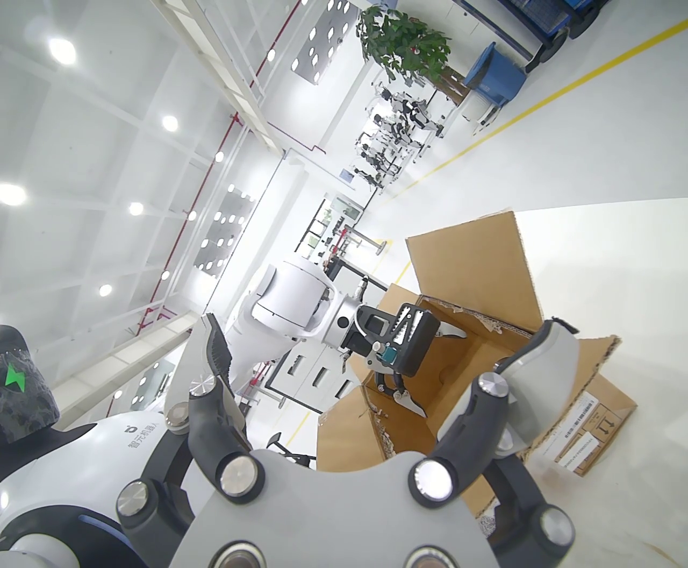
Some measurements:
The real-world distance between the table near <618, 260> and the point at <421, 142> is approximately 4.70 metres.
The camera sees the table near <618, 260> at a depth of 0.37 metres.
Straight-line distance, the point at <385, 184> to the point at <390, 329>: 5.04 metres.
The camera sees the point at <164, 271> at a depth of 4.33 metres.
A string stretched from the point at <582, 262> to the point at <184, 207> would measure 4.88 metres.
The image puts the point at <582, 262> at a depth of 0.43 metres.
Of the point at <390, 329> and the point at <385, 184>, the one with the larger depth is the point at <385, 184>.
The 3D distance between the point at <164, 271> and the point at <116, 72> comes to 3.01 metres.
